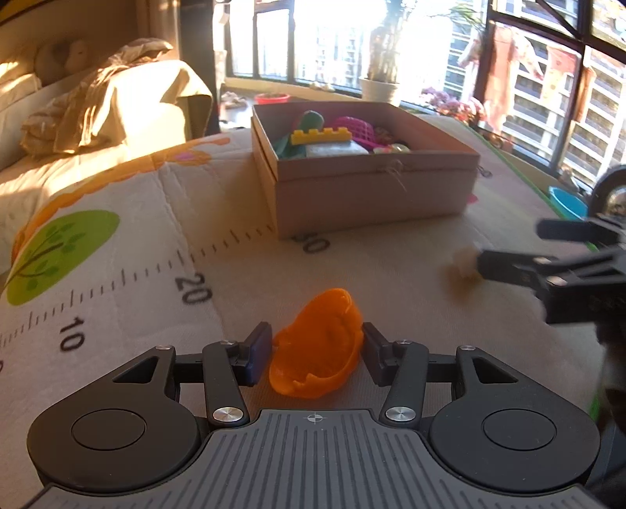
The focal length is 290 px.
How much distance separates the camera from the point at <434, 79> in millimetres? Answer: 1780
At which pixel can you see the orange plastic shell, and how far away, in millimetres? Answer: <317, 348>, 135 mm
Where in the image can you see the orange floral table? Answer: can't see any orange floral table
